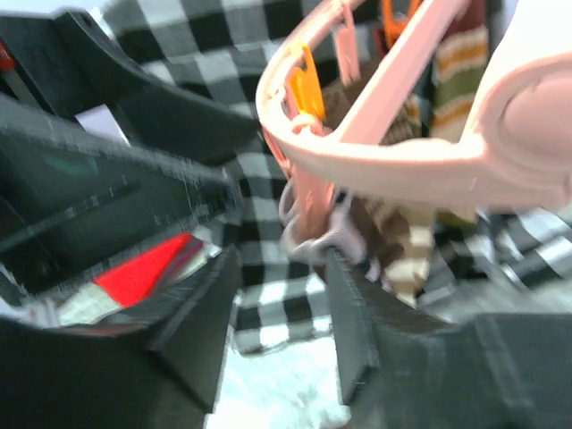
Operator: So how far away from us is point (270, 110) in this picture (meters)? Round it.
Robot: I'd say 0.19m.
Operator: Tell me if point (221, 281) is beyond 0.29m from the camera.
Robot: no
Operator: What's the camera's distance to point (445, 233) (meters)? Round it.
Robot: Point (445, 233) sits about 0.50m away.
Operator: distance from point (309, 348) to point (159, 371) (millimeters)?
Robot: roughly 438mm
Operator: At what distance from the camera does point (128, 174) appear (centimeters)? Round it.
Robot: Roughly 12cm.
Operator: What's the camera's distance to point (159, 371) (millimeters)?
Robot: It's roughly 68mm from the lens.
